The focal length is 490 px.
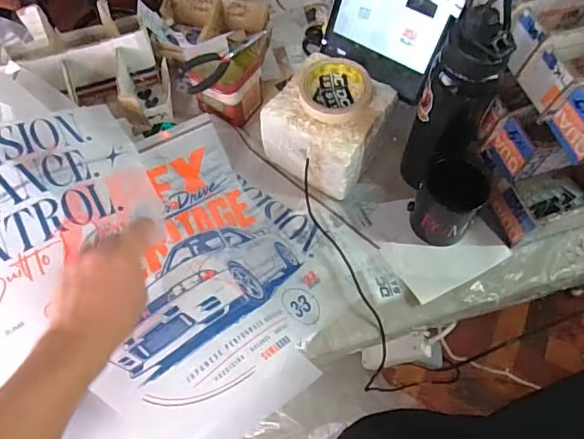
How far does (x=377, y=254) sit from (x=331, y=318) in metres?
0.110

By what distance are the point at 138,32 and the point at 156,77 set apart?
0.262 ft

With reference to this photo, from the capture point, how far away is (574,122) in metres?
0.526

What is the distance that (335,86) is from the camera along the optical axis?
2.169ft

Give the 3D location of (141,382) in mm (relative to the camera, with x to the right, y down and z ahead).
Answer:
(-146, 158, 472)

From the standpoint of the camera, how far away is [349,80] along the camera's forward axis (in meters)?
0.662

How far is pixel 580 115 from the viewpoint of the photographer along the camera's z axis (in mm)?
511

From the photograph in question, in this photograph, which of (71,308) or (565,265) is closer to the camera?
(71,308)

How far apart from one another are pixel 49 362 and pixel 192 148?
373 millimetres

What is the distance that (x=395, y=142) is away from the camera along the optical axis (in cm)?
74.9

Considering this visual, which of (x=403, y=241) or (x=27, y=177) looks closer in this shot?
(x=27, y=177)

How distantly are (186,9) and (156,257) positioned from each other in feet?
1.611

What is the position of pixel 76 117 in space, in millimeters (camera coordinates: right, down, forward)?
(-280, -133, 633)

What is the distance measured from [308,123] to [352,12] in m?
0.164

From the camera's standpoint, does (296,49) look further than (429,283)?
Yes

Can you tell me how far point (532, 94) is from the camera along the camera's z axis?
1.903 ft

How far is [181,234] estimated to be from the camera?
22.95 inches

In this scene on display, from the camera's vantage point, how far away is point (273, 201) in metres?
0.704

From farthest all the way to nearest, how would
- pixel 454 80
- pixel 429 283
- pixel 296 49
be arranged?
pixel 296 49, pixel 429 283, pixel 454 80

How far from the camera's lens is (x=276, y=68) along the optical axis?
32.36 inches

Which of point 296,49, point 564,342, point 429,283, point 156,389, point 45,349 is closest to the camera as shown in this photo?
point 45,349

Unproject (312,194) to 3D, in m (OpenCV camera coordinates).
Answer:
(0.031, -0.037, 0.709)
